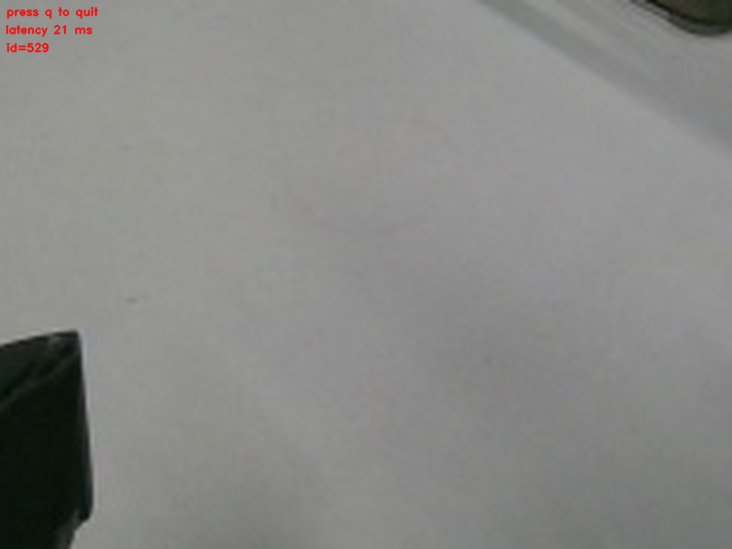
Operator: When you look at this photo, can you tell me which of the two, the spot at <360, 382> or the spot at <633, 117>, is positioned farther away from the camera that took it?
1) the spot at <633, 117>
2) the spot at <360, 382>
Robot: 1
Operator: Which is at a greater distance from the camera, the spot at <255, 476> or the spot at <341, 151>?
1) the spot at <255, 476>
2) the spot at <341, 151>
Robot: 2
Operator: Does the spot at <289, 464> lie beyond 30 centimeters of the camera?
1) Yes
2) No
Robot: 2
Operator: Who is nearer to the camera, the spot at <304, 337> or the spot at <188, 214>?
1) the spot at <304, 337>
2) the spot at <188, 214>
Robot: 1
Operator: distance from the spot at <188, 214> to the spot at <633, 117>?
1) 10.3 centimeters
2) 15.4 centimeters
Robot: 1
